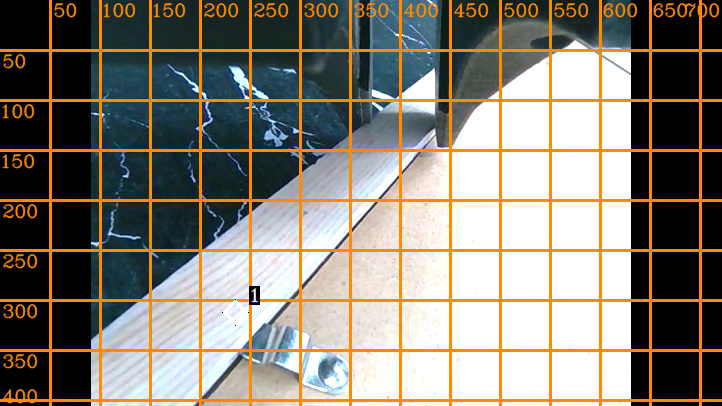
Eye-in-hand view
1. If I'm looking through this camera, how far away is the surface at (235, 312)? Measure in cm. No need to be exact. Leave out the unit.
9
